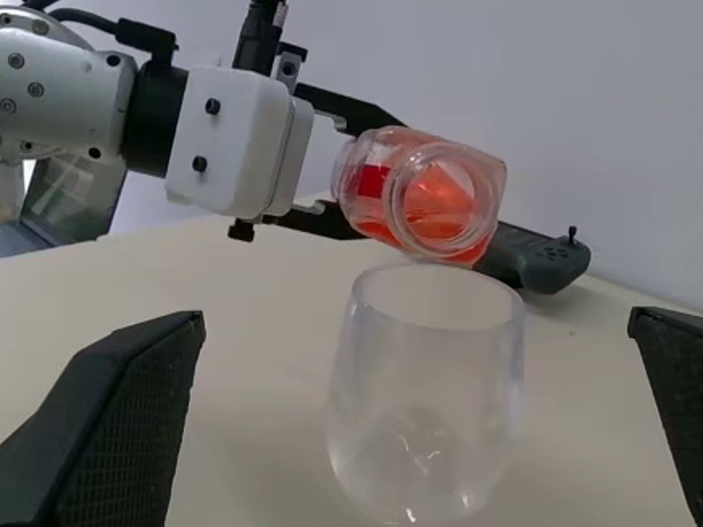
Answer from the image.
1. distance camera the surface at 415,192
9.4 inches
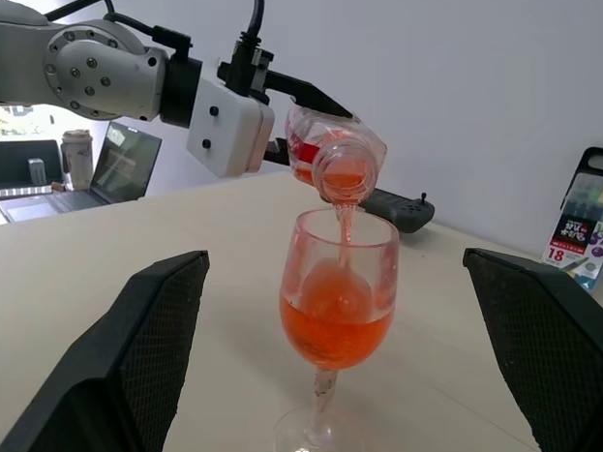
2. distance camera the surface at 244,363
13.4 inches
